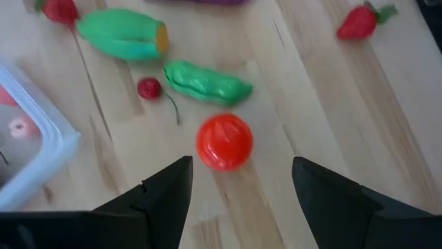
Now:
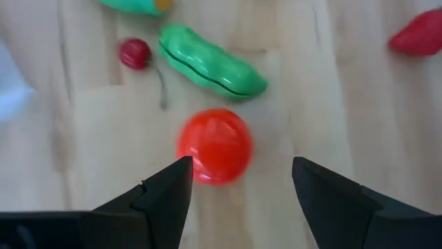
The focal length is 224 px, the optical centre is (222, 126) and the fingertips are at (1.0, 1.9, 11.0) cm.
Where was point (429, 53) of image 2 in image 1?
[366, 36]
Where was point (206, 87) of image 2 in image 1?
[207, 100]
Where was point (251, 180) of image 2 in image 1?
[258, 162]
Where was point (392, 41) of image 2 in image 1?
[338, 33]
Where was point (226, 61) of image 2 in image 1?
[217, 78]
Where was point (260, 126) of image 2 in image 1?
[255, 121]
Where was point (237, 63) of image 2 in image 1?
[226, 78]
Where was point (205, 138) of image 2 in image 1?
[215, 138]
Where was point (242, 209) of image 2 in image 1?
[256, 186]
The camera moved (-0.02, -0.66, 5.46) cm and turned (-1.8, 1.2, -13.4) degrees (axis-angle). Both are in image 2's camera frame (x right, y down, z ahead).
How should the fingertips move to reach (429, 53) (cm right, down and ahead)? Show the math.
Same point in image 1: (366, 36)
Lens distortion: small
Corrected for the turn = (366, 36) rotated by (1.8, -1.2, 13.4) degrees = (379, 65)
Parallax in x = 379 - 429 = -50 px
Pixels from centre = 379 - 222 = 157 px
Depth = (focal length · move right - pixels from centre · move ahead) / parallax = (224 · (-0.02) - 157 · 5.46) / (-50) = (-4.48 - 857.22) / (-50) = -861.7 / (-50) = 17.2 cm
Right of the camera ≈ 16.1 cm
Down from the camera ≈ -5.7 cm
From the fingertips = (right, down, depth) - fingertips = (16.1, -5.7, 17.2) - (1.0, 1.9, 11.0) = (15.1, -7.6, 6.2) cm
Between the fingers? no
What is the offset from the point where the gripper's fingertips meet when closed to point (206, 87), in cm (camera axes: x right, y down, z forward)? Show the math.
Same point in image 1: (207, 100)
Lens distortion: small
Corrected for the turn = (207, 100) rotated by (1.8, -1.2, 13.4) degrees = (210, 90)
Parallax in x = 210 - 206 = 4 px, too small to triangulate
Depth ≈ 17.1 cm
Right of the camera = (x - centre x) · depth / focal length = (206 - 222) · 17.1 / 224 = -1.2 cm
Down from the camera = (y - centre y) · depth / focal length = (87 - 126) · 17.1 / 224 = -3.0 cm
From the fingertips = (right, down, depth) - fingertips = (-1.2, -3.0, 17.1) - (1.0, 1.9, 11.0) = (-2.2, -4.9, 6.1) cm
Between the fingers? no
